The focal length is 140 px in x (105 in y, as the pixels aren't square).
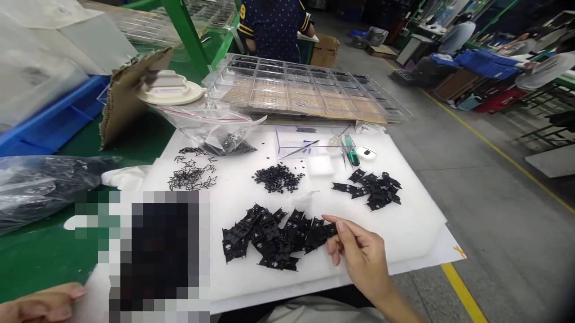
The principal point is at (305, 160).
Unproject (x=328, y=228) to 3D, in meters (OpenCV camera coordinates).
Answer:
(0.035, 0.137, 0.220)

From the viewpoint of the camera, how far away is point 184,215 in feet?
0.687

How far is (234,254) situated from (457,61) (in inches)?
137.48

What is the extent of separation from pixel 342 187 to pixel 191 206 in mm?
266

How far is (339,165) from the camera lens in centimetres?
34.7

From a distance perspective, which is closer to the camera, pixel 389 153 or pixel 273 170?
pixel 273 170

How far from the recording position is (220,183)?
0.885 ft

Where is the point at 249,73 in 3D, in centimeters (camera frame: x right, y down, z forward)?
(-17.5, -36.2, 44.7)

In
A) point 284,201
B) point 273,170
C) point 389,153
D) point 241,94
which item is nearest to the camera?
point 284,201

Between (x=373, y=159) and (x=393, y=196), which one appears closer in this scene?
(x=393, y=196)

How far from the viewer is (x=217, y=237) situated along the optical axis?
22.9cm

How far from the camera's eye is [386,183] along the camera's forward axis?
1.044 feet

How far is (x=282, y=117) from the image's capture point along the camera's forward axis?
41.2 cm

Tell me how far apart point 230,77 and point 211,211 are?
463mm

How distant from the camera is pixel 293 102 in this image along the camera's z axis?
0.365 metres

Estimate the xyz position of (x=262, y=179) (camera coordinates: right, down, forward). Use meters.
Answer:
(-0.085, 0.048, 0.283)

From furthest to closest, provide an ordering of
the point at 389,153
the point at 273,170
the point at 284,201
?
the point at 389,153 → the point at 273,170 → the point at 284,201

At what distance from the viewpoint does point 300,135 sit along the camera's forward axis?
387 mm

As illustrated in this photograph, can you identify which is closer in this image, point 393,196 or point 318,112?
point 393,196

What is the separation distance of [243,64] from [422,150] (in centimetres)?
182.6

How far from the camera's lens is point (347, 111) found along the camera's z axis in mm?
392

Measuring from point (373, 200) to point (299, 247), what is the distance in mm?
179

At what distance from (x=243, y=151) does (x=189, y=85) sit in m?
0.167
